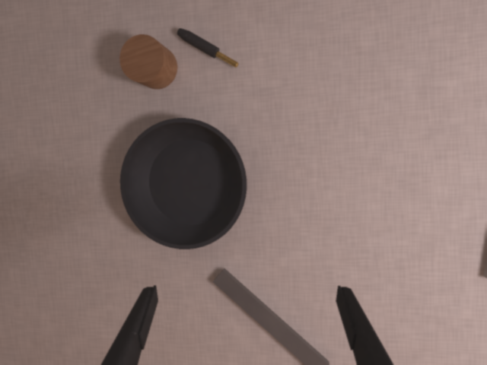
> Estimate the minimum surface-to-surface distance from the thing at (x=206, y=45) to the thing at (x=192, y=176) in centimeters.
4.7
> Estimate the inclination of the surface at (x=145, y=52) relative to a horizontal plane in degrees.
0
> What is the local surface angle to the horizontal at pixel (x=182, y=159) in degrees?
0
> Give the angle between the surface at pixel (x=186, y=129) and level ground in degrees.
55
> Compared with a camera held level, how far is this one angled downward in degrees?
80
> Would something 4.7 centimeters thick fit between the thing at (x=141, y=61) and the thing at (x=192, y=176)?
no
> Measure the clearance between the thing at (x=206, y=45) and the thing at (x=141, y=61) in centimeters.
1.2
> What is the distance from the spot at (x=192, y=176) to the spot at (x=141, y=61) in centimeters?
8.8
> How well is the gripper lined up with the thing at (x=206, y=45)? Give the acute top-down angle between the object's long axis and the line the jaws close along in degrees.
31
